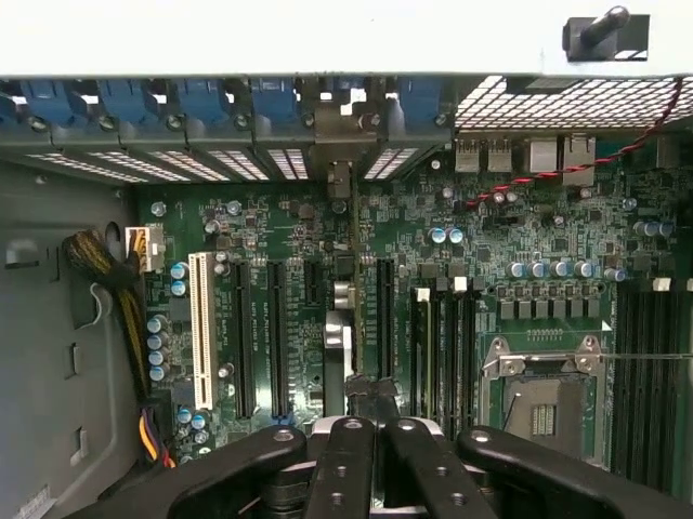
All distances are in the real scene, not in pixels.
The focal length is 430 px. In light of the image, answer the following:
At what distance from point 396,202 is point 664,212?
160 mm

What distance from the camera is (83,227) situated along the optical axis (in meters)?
0.193

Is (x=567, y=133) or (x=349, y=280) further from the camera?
(x=567, y=133)

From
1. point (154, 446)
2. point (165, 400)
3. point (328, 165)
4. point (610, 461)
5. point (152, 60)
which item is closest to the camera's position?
point (152, 60)

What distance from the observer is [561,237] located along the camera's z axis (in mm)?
248

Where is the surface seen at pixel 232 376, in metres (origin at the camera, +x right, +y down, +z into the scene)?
(-0.065, 0.064, 0.243)

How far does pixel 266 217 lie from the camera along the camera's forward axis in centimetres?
23.9

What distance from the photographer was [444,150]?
0.756 ft

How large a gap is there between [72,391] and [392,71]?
0.606 feet

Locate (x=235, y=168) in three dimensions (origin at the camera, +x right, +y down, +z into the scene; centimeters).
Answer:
(-4.7, -4.2, 18.3)

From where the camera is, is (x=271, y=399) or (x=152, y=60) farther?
(x=271, y=399)

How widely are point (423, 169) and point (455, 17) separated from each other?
152mm

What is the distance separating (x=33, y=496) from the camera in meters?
0.157

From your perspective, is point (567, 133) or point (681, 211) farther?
point (681, 211)

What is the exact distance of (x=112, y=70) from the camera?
8.8 centimetres

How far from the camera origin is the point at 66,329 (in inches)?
7.07

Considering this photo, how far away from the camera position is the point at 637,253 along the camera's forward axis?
251 millimetres

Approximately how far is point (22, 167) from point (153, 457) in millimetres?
140

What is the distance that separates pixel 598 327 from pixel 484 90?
0.175m

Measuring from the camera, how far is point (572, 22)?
91mm

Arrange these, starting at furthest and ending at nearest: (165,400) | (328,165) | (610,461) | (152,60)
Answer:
(610,461) → (165,400) → (328,165) → (152,60)

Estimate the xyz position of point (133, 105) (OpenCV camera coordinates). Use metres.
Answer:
(-0.058, -0.044, 0.117)

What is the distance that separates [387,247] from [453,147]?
0.065 m
